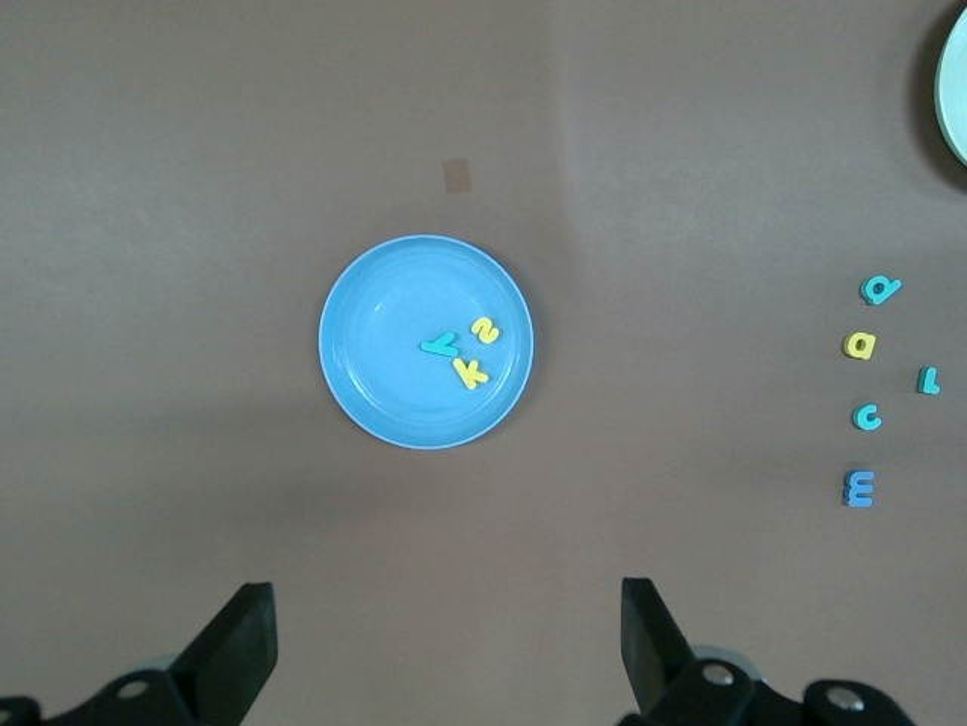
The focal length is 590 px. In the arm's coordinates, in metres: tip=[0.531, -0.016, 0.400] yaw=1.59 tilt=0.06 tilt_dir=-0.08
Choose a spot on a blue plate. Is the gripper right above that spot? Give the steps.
Blue plate: at (417, 291)
Going straight down, the gripper lands at: (480, 374)
Error right in the image: about -0.057 m
Error up in the image: about 0.079 m
Image right, in the arm's axes = (cos(yaw), sin(yaw)) = (cos(1.59), sin(1.59)) = (-0.019, 1.000)
Image up, in the arm's axes = (-sin(yaw), cos(yaw)) = (-1.000, -0.019)
Move = error right * image right + error up * image up = -0.057 * (-0.019, 1.000) + 0.079 * (-1.000, -0.019) = (-0.078, -0.059) m
Target = tip + move = (0.531, -0.016) + (-0.078, -0.059) = (0.453, -0.075) m
Length of the move = sqrt((-0.078)^2 + (-0.059)^2) = 0.098 m
Lined up (within 0.02 m)? 0.098 >= 0.02, so no
